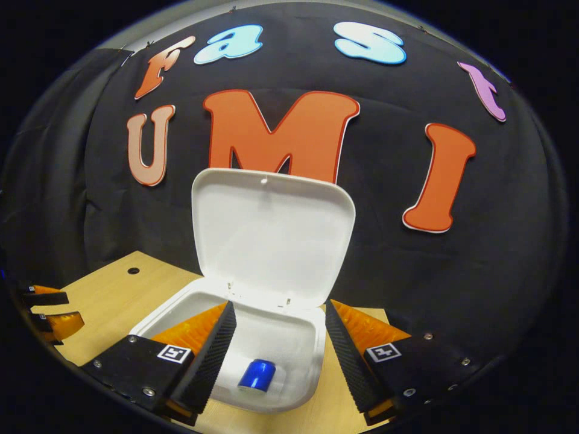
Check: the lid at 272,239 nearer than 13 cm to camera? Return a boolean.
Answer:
false
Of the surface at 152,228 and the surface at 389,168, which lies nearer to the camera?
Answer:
From the camera's viewpoint, the closer of the surface at 152,228 and the surface at 389,168 is the surface at 389,168.
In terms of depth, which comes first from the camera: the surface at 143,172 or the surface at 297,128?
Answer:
Of the surface at 143,172 and the surface at 297,128, nearest the camera position is the surface at 297,128.
